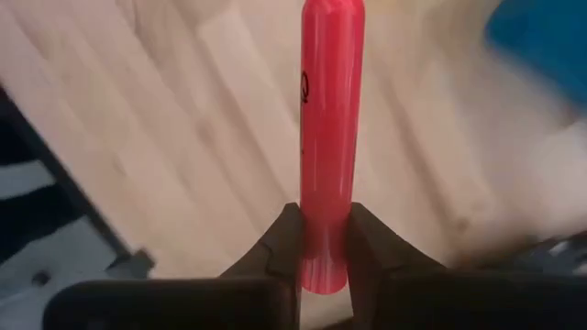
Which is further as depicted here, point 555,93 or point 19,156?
point 19,156

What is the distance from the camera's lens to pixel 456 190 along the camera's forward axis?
0.30 metres

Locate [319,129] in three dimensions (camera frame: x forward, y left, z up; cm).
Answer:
(8.7, -0.8, 1.1)

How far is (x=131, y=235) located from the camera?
0.34 metres

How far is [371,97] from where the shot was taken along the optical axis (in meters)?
0.27

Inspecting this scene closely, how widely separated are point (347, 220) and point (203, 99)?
232mm

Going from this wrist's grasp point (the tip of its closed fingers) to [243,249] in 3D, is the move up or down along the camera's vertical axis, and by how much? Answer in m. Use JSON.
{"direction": "down", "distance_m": 0.076}

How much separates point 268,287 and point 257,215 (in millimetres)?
291

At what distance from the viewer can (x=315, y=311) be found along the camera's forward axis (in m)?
0.36

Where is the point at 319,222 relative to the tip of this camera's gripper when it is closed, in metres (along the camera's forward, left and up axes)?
(-0.015, 0.002, 0.001)

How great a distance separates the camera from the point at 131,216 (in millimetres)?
332

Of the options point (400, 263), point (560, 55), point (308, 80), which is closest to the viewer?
point (400, 263)

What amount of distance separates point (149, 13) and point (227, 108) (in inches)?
4.19

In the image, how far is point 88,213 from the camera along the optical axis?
330mm

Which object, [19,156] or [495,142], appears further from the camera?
[19,156]

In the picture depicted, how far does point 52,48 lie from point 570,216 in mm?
534

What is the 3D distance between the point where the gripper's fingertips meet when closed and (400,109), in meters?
0.20

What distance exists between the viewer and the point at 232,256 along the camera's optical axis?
34.1 centimetres

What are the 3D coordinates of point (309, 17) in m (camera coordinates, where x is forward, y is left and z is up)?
(0.080, -0.005, 0.040)

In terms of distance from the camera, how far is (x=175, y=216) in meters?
0.33

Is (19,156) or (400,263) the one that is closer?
(400,263)

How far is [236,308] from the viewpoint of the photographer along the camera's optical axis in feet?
0.12

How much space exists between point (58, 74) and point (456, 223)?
1.398 ft

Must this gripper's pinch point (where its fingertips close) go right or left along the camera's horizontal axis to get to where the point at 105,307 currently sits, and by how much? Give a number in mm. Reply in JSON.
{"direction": "left", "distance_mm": 33}

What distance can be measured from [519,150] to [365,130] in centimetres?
14.8

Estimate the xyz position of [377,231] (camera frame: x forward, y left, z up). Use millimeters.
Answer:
(81, -24, -18)

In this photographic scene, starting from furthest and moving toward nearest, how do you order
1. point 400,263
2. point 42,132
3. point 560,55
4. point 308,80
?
point 42,132, point 560,55, point 308,80, point 400,263
